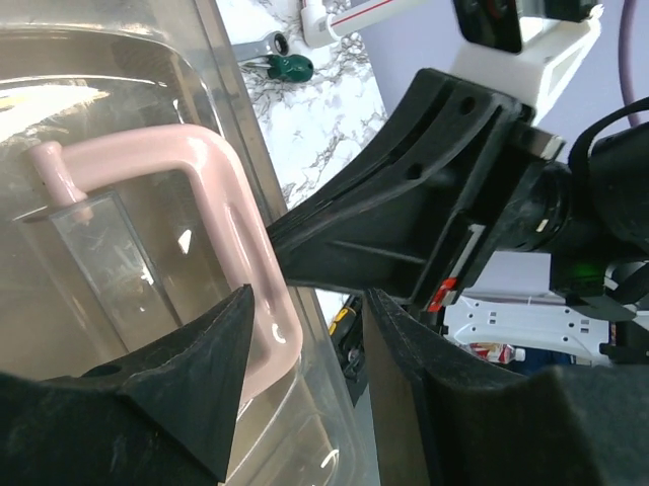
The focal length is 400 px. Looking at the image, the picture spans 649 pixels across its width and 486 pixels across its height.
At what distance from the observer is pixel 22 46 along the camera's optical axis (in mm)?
114

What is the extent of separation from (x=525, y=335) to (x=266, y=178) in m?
0.434

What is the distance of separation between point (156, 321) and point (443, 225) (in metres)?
0.124

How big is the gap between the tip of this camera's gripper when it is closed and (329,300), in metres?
0.446

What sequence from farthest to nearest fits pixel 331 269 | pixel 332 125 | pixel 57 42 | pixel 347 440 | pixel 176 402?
pixel 332 125
pixel 347 440
pixel 331 269
pixel 57 42
pixel 176 402

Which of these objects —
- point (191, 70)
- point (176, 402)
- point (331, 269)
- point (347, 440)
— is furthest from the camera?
point (347, 440)

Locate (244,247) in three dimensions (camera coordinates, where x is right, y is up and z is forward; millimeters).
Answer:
(-33, 0, 159)

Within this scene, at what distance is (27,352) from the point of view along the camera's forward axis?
0.119 metres

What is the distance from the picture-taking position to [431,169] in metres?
0.158

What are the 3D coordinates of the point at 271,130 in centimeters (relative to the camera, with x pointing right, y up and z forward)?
(-6.9, 14.6, 49.1)

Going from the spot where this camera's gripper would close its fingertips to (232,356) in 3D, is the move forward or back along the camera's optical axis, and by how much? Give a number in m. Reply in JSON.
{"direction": "back", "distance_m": 0.035}

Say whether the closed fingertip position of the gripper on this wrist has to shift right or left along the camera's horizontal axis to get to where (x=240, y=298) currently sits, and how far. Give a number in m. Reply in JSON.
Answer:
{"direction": "left", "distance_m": 0.022}

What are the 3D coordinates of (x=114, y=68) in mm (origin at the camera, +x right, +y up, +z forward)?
(-73, 62, 135)

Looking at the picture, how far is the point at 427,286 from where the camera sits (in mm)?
186

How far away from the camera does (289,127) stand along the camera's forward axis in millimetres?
518

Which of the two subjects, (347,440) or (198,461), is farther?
(347,440)

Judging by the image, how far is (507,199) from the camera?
0.167 metres

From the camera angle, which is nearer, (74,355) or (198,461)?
(198,461)

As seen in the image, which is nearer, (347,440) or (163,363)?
(163,363)

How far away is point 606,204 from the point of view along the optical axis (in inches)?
7.56

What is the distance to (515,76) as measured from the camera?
6.48 inches

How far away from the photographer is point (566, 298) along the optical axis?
0.847ft

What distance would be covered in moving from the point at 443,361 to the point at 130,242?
114mm

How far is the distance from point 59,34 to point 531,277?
2.634 ft

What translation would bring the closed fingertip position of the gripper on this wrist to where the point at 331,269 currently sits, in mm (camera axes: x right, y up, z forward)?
(8, 9, 32)

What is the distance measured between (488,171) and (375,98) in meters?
0.575

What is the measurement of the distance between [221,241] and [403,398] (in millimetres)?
100
